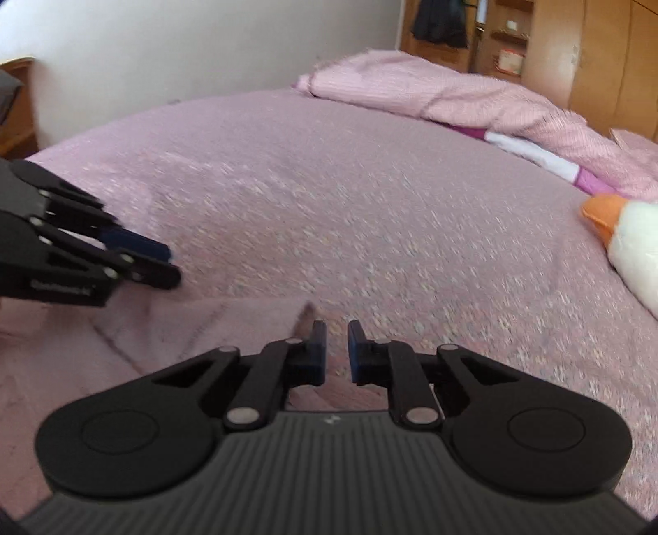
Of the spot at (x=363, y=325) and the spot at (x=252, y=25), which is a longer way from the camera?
The spot at (x=252, y=25).
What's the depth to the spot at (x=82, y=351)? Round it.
Roughly 16cm.
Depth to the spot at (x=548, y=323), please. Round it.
Roughly 23cm.
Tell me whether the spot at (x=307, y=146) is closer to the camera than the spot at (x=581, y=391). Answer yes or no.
No.
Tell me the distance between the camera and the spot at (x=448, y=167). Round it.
Roughly 51cm.
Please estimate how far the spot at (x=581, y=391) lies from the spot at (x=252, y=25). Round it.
Roughly 248cm.
